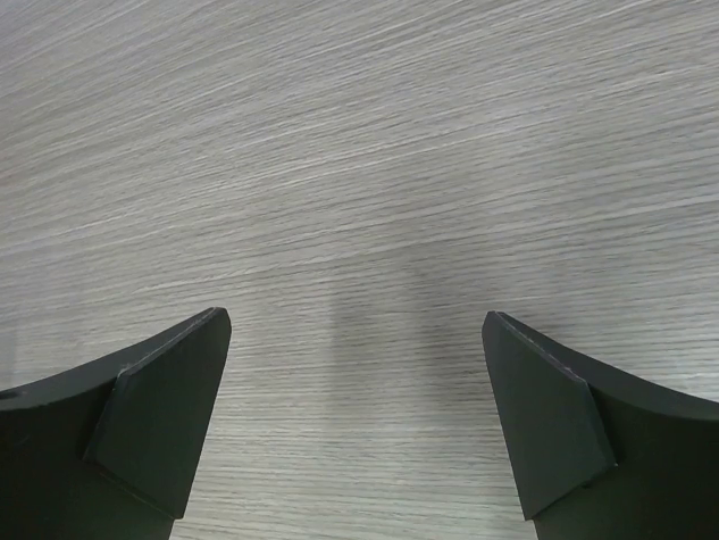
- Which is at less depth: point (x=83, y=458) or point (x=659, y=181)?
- point (x=83, y=458)
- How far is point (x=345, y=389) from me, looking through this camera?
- 21.4 centimeters
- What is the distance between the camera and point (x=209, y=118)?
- 27.4 centimeters
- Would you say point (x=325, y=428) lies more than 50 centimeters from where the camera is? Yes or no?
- no
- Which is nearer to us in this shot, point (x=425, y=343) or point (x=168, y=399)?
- point (x=168, y=399)
